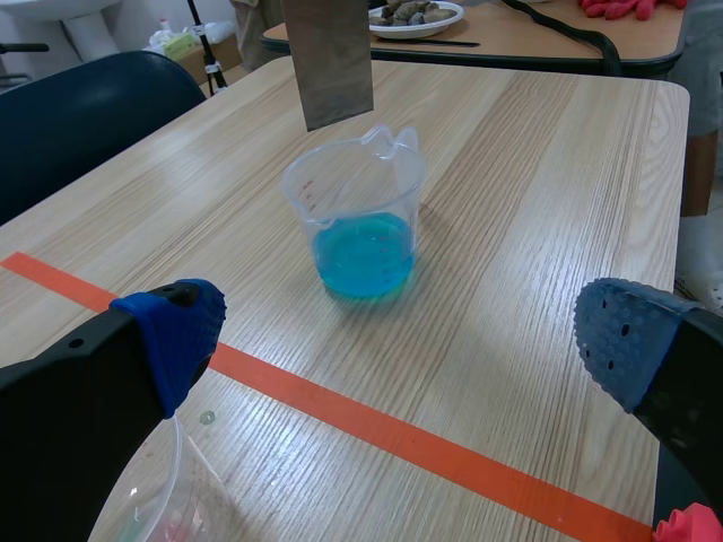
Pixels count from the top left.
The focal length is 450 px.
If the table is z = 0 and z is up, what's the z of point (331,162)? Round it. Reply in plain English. Its height is 8cm.
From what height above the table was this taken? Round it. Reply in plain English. The camera is at 24cm.
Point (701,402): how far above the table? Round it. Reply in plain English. Its height is 16cm.
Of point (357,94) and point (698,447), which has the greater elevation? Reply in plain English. It's point (698,447).
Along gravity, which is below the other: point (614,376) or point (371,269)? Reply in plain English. Point (371,269) is lower.
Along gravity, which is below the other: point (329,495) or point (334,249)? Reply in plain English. Point (329,495) is lower.
